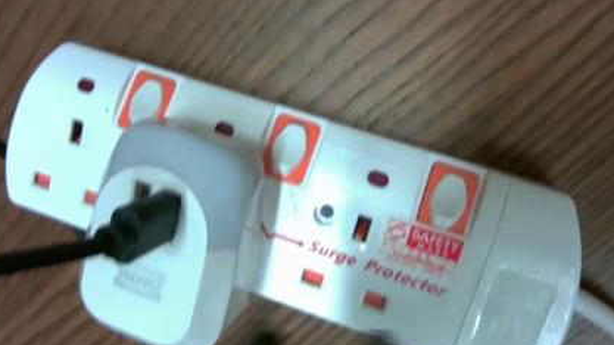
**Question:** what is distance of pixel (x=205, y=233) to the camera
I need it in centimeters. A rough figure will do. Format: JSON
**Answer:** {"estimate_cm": 13}

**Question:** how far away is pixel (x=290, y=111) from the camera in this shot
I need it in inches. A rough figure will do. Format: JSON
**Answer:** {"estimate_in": 6}

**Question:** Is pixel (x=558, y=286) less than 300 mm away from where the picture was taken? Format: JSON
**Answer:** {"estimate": true}

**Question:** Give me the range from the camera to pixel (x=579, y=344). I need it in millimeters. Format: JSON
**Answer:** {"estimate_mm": 170}

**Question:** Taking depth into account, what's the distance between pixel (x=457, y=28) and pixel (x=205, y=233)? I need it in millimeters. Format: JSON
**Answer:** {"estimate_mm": 110}

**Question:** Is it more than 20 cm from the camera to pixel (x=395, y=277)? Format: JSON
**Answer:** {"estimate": false}

